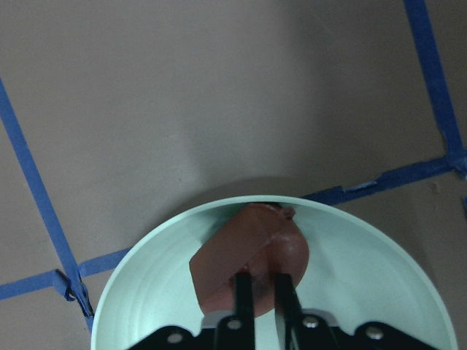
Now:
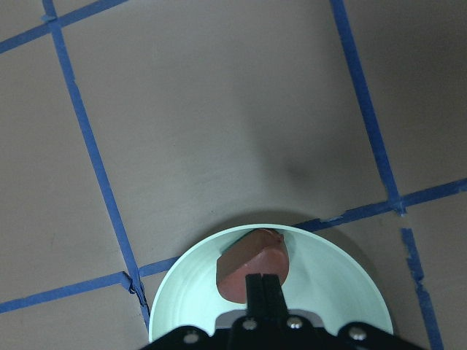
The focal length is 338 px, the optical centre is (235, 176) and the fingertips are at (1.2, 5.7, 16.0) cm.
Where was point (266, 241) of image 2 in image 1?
[268, 223]
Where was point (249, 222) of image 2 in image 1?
[237, 194]
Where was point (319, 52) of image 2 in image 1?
out of view
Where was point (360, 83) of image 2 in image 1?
out of view
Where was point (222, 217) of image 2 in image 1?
[195, 188]
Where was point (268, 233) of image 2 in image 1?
[270, 210]
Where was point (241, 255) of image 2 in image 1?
[232, 245]
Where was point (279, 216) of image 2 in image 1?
[282, 184]
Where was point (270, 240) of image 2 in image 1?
[274, 221]
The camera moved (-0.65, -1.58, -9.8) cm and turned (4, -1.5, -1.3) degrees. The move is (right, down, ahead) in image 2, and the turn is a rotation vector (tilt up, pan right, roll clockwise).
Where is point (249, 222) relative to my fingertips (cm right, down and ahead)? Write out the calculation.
Match in image 1: (237, 194)
Lens distortion: small
With the camera's turn undone = (237, 194) rotated by (-4, 1.5, 1.3) degrees = (245, 218)
Shift in x = 245 - 249 = -4 px, too small to triangulate
Estimated depth ≈ 29.4 cm
Right of the camera = (x - centre x) × depth / focal length = (249 - 235) × 29.4 / 338 = 1.2 cm
Down from the camera = (y - centre y) × depth / focal length = (222 - 176) × 29.4 / 338 = 4.0 cm
Offset = (right, down, depth) - fingertips = (1.2, 4.0, 29.4) - (1.2, 5.7, 16.0) = (0.0, -1.7, 13.4) cm
If I closed now, would that point be between the fingertips? no
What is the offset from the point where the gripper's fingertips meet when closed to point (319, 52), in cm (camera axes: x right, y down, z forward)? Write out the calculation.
Match in image 1: out of view, so can't triangulate
Estimated depth ≈ 27.5 cm
Right of the camera = (x - centre x) × depth / focal length = (319 - 235) × 27.5 / 338 = 6.8 cm
Down from the camera = (y - centre y) × depth / focal length = (52 - 176) × 27.5 / 338 = -10.1 cm
Offset = (right, down, depth) - fingertips = (6.8, -10.1, 27.5) - (1.2, 5.7, 16.0) = (5.6, -15.8, 11.5) cm
If I closed now, would that point be between the fingertips? no
